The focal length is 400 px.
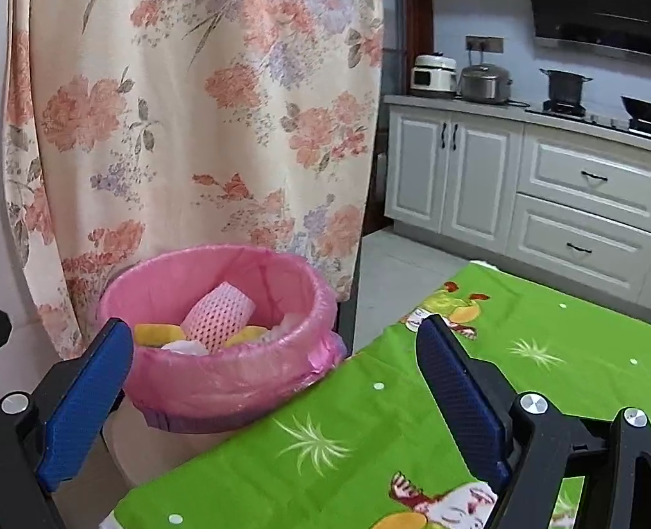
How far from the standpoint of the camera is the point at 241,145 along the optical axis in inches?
21.76

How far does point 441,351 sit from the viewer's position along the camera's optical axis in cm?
10.7

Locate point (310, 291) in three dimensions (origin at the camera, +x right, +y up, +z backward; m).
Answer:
(-0.016, -0.029, -0.432)

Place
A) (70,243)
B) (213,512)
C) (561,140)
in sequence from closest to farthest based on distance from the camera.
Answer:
(213,512), (70,243), (561,140)

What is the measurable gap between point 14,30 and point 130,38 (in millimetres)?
159

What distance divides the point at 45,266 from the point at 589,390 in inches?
25.75

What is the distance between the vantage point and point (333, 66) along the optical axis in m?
0.663

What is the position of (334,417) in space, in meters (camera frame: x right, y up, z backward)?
(0.011, -0.145, -0.355)

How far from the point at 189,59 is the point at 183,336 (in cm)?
37.8

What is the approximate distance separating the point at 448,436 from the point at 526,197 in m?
1.607

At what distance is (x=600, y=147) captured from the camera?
1317mm

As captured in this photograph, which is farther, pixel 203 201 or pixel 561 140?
pixel 561 140

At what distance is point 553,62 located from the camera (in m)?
1.709

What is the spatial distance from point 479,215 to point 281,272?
1.615 m

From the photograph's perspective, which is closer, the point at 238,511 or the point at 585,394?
the point at 238,511

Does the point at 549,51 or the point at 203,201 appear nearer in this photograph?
the point at 203,201

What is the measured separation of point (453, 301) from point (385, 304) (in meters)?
1.140

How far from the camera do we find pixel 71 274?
44.0cm

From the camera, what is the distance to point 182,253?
19.07 inches

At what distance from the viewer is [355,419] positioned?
1.154 ft

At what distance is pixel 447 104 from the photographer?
176.0 centimetres

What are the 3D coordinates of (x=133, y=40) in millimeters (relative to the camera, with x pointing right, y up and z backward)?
(-244, 289, -408)

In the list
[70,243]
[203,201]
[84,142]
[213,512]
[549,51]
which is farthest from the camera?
[549,51]
